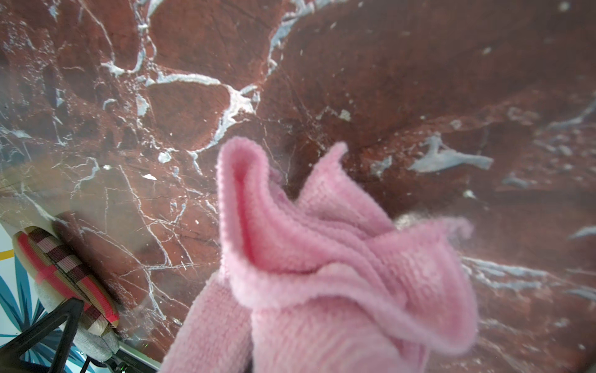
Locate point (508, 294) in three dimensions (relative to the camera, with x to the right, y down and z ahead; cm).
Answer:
(9.5, 4.6, 9.2)

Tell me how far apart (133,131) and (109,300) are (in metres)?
0.26

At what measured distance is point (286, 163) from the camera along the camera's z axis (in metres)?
0.11

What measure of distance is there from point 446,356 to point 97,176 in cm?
28.5

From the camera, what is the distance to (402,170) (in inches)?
3.49

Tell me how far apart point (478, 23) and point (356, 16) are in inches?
1.47

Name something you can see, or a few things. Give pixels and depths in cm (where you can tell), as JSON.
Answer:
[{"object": "pink cloth", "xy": [322, 274]}, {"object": "case", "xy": [64, 268], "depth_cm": 26.1}]

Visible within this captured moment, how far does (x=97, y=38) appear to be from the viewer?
0.12 meters

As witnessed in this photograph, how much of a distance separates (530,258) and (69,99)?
28.8 centimetres

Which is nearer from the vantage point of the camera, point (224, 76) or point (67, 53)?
point (224, 76)

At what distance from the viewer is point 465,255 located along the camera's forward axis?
0.09m

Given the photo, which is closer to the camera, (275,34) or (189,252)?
(275,34)

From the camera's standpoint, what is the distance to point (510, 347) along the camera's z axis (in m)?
0.10

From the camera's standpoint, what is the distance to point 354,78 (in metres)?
0.08

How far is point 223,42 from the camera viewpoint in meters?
0.10

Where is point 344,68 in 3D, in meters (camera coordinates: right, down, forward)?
(0.020, -0.042, 0.083)

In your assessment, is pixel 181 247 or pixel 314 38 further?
pixel 181 247

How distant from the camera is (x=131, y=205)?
0.597 feet
